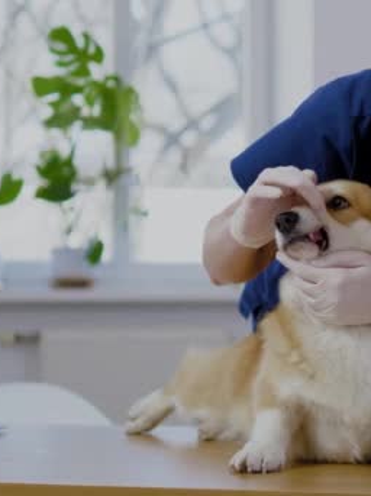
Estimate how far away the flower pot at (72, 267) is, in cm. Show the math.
Edges: (51, 268), (92, 268)
Physical size: about 11.2 cm
Size in pixels = 92 - 51 = 41 px
Focal length: about 1820 px
Depth = focal length * physical size / size in pixels = 1820 * 11.2 / 41 = 497.2 cm
